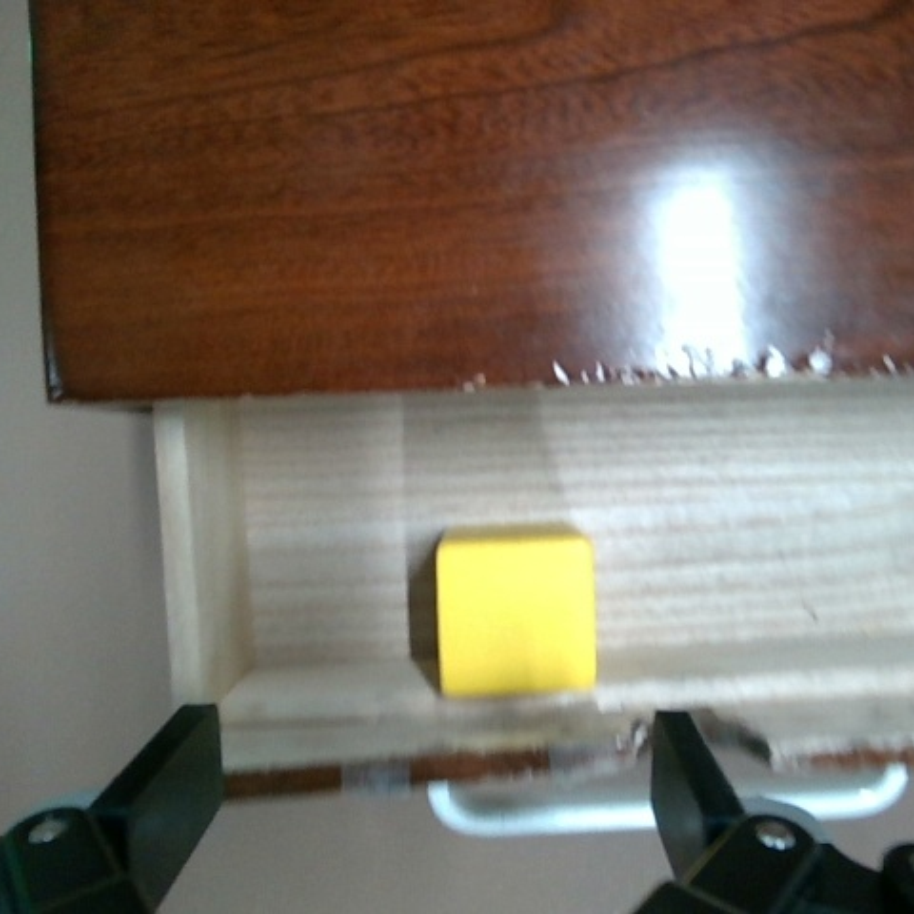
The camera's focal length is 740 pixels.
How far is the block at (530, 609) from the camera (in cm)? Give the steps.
Real size ≈ 5.0 cm
Opposite edges: (437, 613), (597, 607)
Size in pixels = √((597 − 437)² + (613 − 607)²) = 160 px
Depth = focal length × real size ÷ size in pixels = 740 × 5.0 ÷ 160 = 23.1 cm
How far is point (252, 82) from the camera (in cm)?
19.1
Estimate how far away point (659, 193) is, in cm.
19.3
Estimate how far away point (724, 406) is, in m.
0.278
